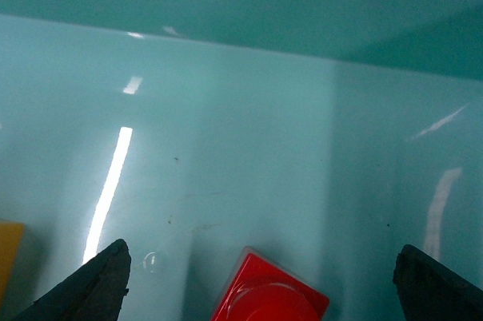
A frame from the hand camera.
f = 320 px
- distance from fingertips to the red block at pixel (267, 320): 21 mm
